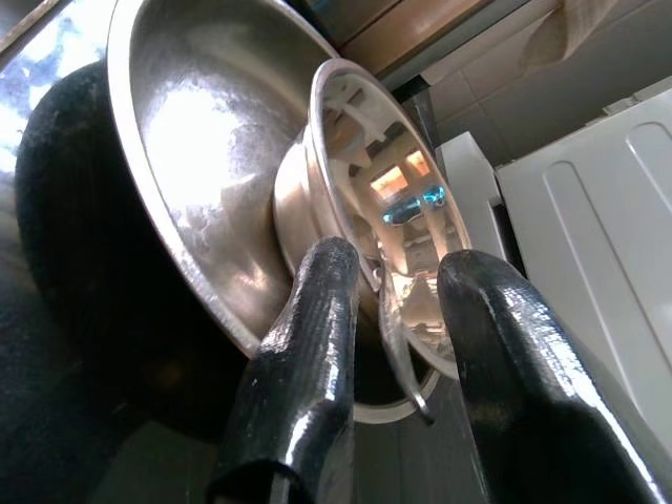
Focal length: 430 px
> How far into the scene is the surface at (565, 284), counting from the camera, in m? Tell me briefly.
Somewhere near 0.400 m.
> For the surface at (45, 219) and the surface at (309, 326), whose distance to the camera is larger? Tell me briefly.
That would be the surface at (45, 219).
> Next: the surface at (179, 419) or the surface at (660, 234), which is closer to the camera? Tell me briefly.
It's the surface at (179, 419).
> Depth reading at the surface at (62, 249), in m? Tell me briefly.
The depth is 0.103 m.
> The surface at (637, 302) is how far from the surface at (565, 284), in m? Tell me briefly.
It's about 0.060 m.
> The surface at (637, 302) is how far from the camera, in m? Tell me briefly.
Estimated at 0.354 m.
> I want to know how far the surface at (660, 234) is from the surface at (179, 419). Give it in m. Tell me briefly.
I get 0.423 m.
